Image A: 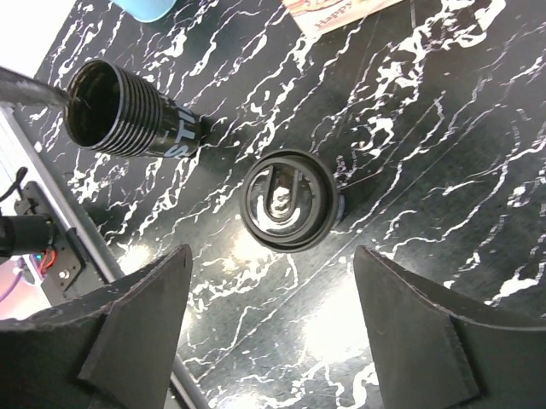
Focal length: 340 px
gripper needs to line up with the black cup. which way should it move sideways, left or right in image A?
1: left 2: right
1

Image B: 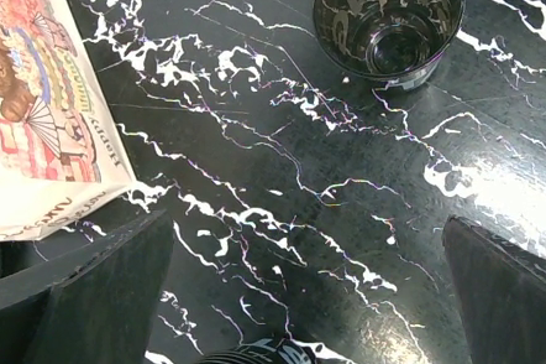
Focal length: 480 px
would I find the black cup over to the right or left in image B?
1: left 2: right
2

